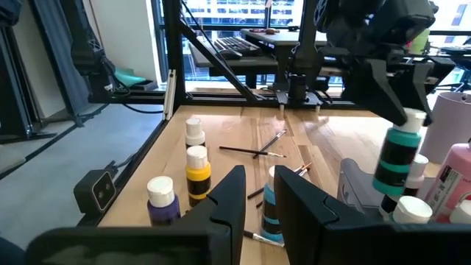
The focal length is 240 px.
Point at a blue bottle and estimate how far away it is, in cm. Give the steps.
Pixel: (402, 138)
Edge pixels: (384, 194), (412, 109)
Apparent size = √((412 - 384)² + (194 - 109)²) = 89 px
Real size ≈ 10.0 cm
Distance = focal length · real size / apparent size = 240 · 10.0 / 89 = 27.0 cm
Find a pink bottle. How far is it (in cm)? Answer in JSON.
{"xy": [450, 191], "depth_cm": 25.2}
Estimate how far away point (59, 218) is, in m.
1.358
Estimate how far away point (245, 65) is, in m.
1.010
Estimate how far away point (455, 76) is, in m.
3.222
